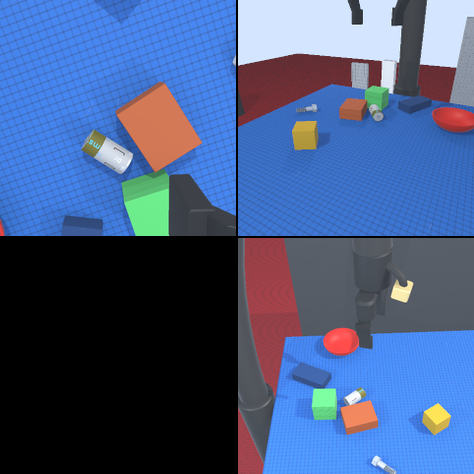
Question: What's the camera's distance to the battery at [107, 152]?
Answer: 31.4 cm

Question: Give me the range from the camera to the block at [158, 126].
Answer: 30.7 cm

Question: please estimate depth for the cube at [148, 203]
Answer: 29.9 cm

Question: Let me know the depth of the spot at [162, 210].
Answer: 30.1 cm

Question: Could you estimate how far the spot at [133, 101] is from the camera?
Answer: 31.3 cm

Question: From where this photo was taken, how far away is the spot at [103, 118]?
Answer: 33.4 cm

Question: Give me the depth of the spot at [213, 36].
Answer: 32.3 cm

